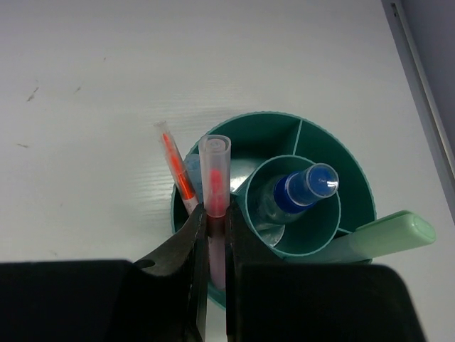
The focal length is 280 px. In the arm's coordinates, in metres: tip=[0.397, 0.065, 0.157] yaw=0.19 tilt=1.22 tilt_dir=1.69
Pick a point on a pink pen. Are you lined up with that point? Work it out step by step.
Pink pen: pixel (215, 174)
Spot straight below the gripper: (219, 209)
Offset right in the picture ≈ -0.006 m
Offset up in the picture ≈ 0.008 m
Picture right, in the arm's axes = (cos(yaw), sin(yaw)) = (cos(0.19), sin(0.19)) = (0.982, 0.189)
Picture up, in the arm's axes = (-sin(yaw), cos(yaw)) = (-0.189, 0.982)
Move = offset right * picture right + offset up * picture up = -0.006 * (0.982, 0.189) + 0.008 * (-0.189, 0.982) = (-0.007, 0.007) m
Goal = tip + move = (0.397, 0.065) + (-0.007, 0.007) = (0.390, 0.072) m
Length of the move = sqrt((-0.007)^2 + 0.007^2) = 0.010 m
Lined up (within 0.02 m)? 0.010 < 0.02, so yes
